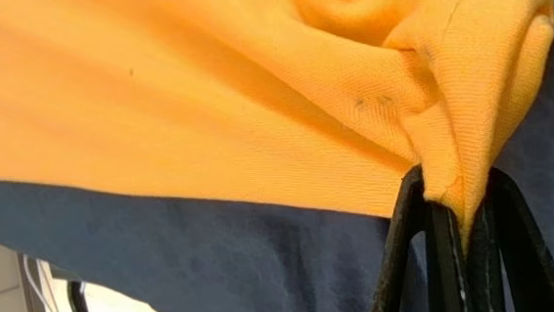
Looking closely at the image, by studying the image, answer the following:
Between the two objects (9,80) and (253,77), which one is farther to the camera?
(9,80)

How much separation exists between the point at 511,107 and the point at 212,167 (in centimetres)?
10.8

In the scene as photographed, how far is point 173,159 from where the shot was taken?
0.210 meters

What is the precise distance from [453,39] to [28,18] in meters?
0.167

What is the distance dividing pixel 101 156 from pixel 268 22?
107 mm

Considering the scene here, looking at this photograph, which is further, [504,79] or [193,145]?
[193,145]

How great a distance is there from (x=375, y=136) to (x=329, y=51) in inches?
0.85

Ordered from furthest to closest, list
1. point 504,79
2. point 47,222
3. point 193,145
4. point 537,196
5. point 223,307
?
point 47,222, point 223,307, point 193,145, point 537,196, point 504,79

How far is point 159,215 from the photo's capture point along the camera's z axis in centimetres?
26.2

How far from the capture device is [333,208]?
17.4 cm

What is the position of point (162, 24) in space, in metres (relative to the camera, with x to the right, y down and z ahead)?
(-0.030, -0.036, 0.189)

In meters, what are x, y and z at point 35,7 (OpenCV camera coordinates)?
(-0.077, -0.048, 0.230)

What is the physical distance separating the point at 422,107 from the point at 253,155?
0.065m

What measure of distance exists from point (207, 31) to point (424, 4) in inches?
2.69

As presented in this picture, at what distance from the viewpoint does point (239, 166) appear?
0.191 meters

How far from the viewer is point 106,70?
0.215m

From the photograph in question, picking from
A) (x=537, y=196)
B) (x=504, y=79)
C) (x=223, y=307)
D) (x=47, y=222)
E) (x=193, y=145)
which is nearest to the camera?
(x=504, y=79)

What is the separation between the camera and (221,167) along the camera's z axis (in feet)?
0.646

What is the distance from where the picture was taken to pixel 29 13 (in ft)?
0.769

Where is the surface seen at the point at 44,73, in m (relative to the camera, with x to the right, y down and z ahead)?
(-0.079, -0.028, 0.242)

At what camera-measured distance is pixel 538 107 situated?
136 mm

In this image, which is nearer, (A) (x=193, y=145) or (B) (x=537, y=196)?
(B) (x=537, y=196)

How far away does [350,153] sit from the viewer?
15.7cm
